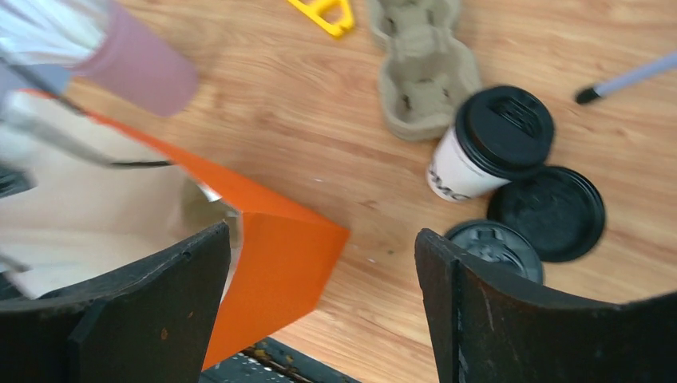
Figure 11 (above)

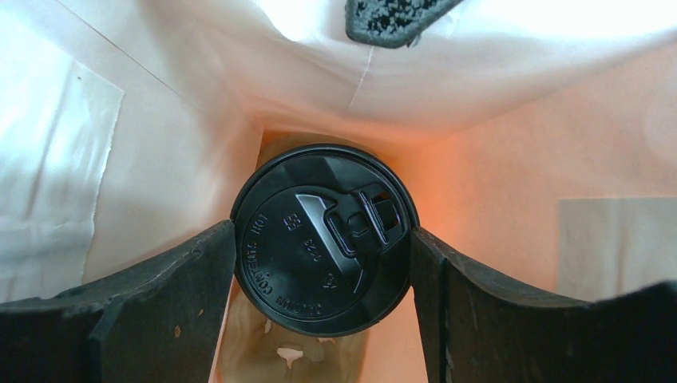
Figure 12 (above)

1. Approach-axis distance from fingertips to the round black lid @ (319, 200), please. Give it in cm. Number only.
0.8
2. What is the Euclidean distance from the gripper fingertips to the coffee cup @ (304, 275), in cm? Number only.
2.0
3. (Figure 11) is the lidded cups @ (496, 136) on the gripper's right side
yes
